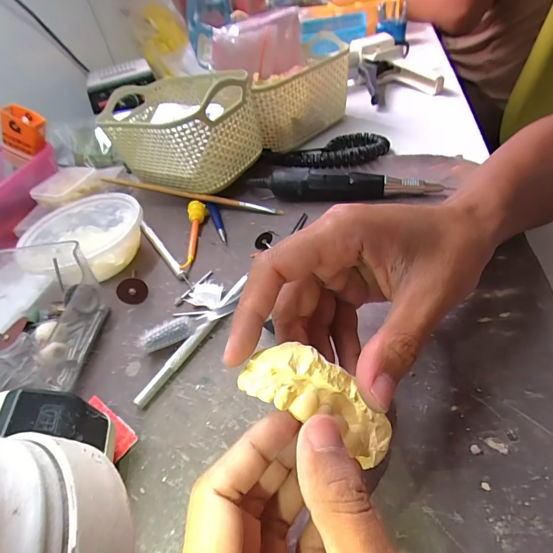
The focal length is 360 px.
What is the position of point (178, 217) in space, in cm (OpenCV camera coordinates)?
(-10.2, -6.1, 37.2)

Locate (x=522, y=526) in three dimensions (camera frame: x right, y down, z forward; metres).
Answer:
(0.105, 0.107, 0.153)

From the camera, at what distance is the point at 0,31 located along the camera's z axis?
504 millimetres

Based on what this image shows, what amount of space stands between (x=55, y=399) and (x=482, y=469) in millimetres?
203

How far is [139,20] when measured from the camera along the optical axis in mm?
724

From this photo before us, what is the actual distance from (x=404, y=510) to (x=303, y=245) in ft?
0.42

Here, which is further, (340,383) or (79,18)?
(79,18)

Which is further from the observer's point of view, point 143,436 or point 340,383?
point 143,436

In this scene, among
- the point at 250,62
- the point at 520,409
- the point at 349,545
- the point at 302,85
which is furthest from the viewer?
the point at 250,62

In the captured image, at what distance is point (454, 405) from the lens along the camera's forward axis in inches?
7.59

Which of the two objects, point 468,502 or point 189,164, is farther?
point 189,164

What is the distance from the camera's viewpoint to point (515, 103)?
0.86m

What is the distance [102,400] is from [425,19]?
2.942 ft

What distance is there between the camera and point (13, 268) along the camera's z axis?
0.27m

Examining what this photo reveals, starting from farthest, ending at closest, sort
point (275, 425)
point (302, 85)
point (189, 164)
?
point (302, 85)
point (189, 164)
point (275, 425)

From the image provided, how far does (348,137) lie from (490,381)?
317 millimetres

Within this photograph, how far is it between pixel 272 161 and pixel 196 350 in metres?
0.26

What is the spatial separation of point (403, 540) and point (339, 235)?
13.5 cm

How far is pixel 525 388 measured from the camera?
0.634ft

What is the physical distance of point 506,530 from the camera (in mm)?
152

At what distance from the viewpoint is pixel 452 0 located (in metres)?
0.70

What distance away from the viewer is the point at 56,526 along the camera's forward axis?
0.06 meters

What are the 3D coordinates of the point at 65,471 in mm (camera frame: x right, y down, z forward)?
(-43, 40, 73)
